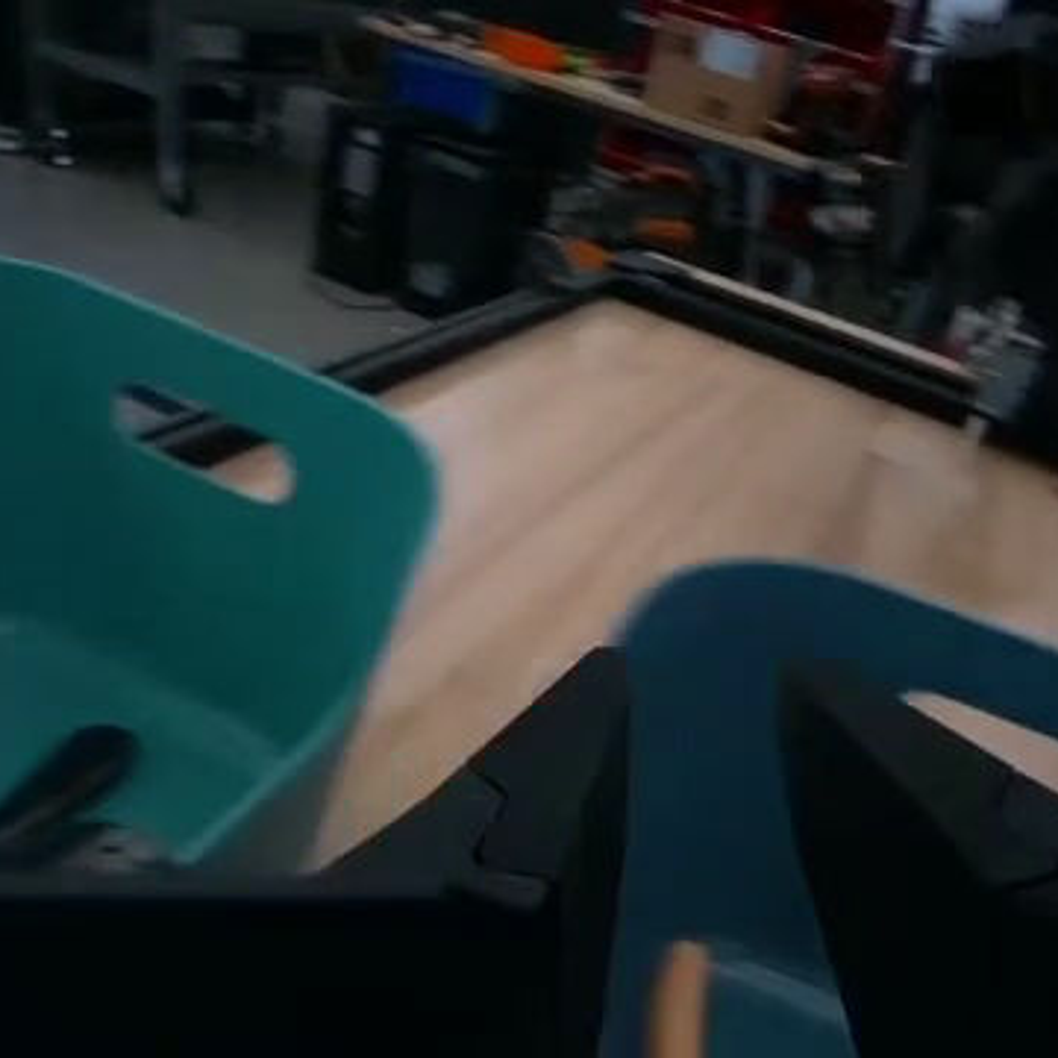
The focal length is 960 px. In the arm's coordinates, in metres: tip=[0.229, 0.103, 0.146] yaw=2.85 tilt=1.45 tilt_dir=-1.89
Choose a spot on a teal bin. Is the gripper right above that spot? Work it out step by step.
Teal bin: pixel (10, 504)
Spot straight below the gripper: below the image
Error right in the image ≈ -0.182 m
Error up in the image ≈ 0.167 m
Image right, in the arm's axes = (cos(yaw), sin(yaw)) = (cos(2.85), sin(2.85)) = (-0.958, 0.287)
Image up, in the arm's axes = (-sin(yaw), cos(yaw)) = (-0.287, -0.958)
Move = error right · image right + error up · image up = -0.182 · (-0.958, 0.287) + 0.167 · (-0.287, -0.958) = (0.126, -0.212) m
Goal = tip + move = (0.229, 0.103) + (0.126, -0.212) = (0.355, -0.109) m
Length of the move = √(0.126² + (-0.212)²) = 0.247 m
Lined up (within 0.02 m)? 0.247 ≥ 0.02, so no
